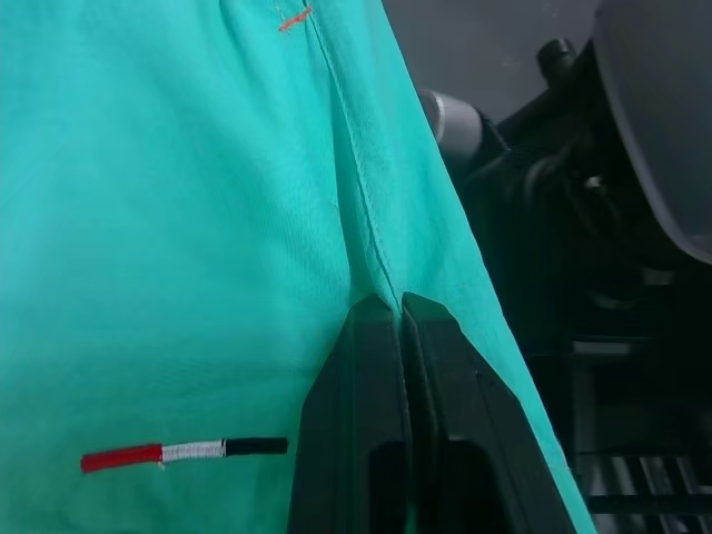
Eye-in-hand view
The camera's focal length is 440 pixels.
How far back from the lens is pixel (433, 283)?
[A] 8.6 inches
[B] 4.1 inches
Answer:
[B] 4.1 inches
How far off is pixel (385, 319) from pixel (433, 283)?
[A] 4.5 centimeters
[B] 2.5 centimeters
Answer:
[B] 2.5 centimeters
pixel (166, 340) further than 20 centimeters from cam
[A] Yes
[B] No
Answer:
[B] No
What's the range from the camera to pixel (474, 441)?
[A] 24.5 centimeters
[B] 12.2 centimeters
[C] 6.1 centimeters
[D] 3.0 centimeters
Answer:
[C] 6.1 centimeters
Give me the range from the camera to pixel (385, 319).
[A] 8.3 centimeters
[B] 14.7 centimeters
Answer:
[A] 8.3 centimeters
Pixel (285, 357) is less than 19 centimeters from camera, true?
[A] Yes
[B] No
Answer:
[A] Yes
